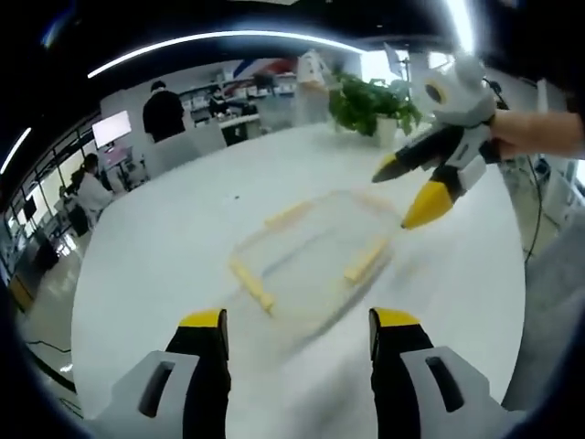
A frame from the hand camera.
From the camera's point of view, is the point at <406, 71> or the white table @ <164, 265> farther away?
the point at <406, 71>

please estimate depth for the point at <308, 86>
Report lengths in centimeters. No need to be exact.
118 centimeters

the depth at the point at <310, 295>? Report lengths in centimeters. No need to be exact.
21 centimeters

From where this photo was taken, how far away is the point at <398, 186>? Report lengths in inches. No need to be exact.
15 inches

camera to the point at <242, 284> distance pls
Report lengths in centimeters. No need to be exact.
23 centimeters

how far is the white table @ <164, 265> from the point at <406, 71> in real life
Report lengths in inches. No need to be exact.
99 inches

